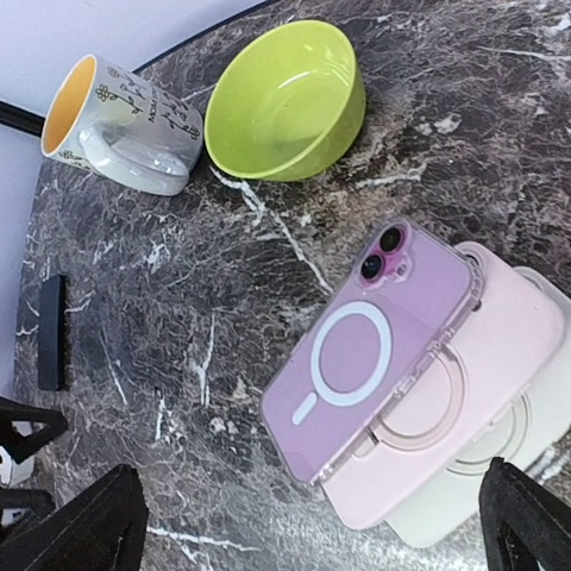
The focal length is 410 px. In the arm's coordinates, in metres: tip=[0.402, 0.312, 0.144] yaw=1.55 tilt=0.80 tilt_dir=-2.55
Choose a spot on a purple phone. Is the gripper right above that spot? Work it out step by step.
Purple phone: at (409, 292)
Where the gripper would land: (422, 430)
Offset right in the image ≈ -0.006 m
Offset up in the image ≈ 0.066 m
Image right, in the arm's axes = (cos(yaw), sin(yaw)) = (cos(1.55), sin(1.55)) = (0.021, 1.000)
Image up, in the arm's axes = (-sin(yaw), cos(yaw)) = (-1.000, 0.021)
Move = offset right * image right + offset up * image up = -0.006 * (0.021, 1.000) + 0.066 * (-1.000, 0.021) = (-0.066, -0.005) m
Goal = tip + move = (0.402, 0.312) + (-0.066, -0.005) = (0.336, 0.307) m
Distance to move = sqrt((-0.066)^2 + (-0.005)^2) = 0.066 m
Lined up (within 0.02 m)? 0.066 >= 0.02, so no
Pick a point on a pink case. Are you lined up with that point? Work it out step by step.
Pink case: at (491, 362)
Where the gripper would land: (422, 430)
Offset right in the image ≈ 0.032 m
Offset up in the image ≈ 0.031 m
Image right, in the arm's axes = (cos(yaw), sin(yaw)) = (cos(1.55), sin(1.55)) = (0.021, 1.000)
Image up, in the arm's axes = (-sin(yaw), cos(yaw)) = (-1.000, 0.021)
Move = offset right * image right + offset up * image up = 0.032 * (0.021, 1.000) + 0.031 * (-1.000, 0.021) = (-0.030, 0.033) m
Goal = tip + move = (0.402, 0.312) + (-0.030, 0.033) = (0.372, 0.345) m
Distance to move = sqrt((-0.030)^2 + 0.033^2) = 0.045 m
Lined up (within 0.02 m)? 0.045 >= 0.02, so no
